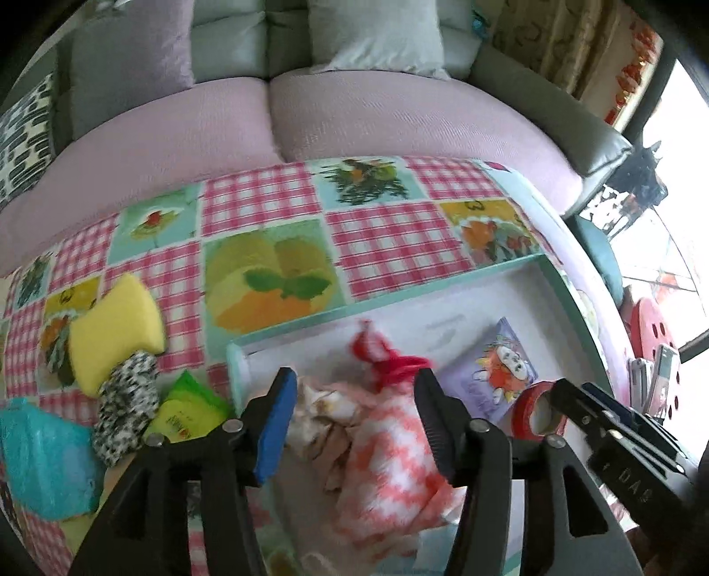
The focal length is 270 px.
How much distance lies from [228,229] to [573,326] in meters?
0.345

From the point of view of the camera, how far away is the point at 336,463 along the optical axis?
13.4 centimetres

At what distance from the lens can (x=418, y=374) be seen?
0.110 m

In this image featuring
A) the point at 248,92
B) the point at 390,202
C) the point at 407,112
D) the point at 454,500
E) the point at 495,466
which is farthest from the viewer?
the point at 248,92

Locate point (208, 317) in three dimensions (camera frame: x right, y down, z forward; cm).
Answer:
(-11.3, 0.9, 19.2)

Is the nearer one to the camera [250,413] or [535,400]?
[250,413]

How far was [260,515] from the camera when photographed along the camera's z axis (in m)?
0.134

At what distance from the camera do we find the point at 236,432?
0.072 metres

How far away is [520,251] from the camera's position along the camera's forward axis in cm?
25.7

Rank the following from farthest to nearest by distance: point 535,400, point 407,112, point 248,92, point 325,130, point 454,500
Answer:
point 248,92, point 407,112, point 325,130, point 535,400, point 454,500

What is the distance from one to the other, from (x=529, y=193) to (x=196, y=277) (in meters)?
0.443

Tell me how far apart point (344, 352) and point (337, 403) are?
4.6 cm

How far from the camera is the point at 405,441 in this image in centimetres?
12.1

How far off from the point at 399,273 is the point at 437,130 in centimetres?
32.8

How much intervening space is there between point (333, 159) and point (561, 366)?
1.099ft

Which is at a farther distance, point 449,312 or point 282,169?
point 282,169

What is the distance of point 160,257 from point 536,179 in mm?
675

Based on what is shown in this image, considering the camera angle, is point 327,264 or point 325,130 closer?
point 327,264

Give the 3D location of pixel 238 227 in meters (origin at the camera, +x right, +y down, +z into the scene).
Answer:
(-0.108, -0.073, 0.233)

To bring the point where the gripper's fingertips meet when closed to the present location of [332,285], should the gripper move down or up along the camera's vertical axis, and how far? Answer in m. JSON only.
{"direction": "up", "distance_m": 0.050}

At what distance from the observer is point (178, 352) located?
0.578 feet

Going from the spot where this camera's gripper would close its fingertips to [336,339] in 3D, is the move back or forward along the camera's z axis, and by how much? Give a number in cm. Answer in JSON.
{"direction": "forward", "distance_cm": 6.0}

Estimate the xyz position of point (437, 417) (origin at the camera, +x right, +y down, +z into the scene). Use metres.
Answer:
(0.029, 0.038, 0.085)

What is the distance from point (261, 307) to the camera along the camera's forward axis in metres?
0.202

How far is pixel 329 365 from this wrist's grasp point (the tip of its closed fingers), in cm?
5.6

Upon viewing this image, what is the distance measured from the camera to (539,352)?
20.1 centimetres

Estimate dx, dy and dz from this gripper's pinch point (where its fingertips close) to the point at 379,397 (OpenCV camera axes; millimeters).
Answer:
(15, 18, 18)
